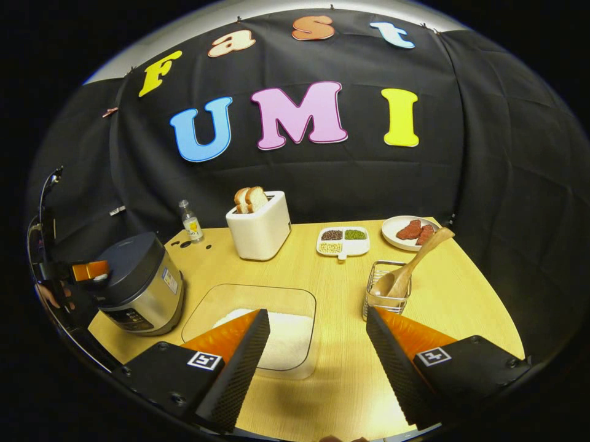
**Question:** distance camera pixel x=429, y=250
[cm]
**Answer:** 24.8 cm

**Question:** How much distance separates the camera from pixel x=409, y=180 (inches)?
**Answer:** 28.9 in

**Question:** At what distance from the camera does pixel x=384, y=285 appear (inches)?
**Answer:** 12.2 in

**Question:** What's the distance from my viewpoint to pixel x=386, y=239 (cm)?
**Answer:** 54.1 cm

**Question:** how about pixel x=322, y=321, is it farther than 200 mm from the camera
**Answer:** Yep

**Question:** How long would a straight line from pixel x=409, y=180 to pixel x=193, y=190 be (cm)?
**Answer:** 97.5 cm

